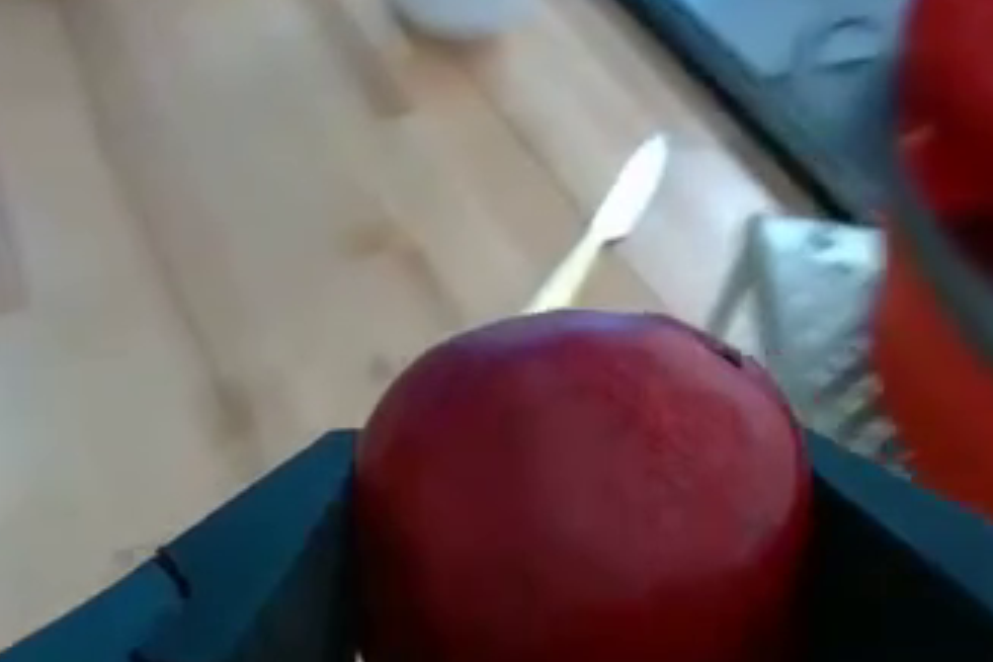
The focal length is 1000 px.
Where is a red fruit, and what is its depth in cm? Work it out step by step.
Location: (581, 466)
Edges: (359, 557), (803, 557)
Span in pixels = 803 - 359 = 444 px
True span ~ 3.8 cm
Distance = focal length * true span / span in pixels = 1000 * 3.8 / 444 = 8.6 cm
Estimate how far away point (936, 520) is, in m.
0.081
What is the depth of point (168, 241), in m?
0.469
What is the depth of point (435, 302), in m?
0.470
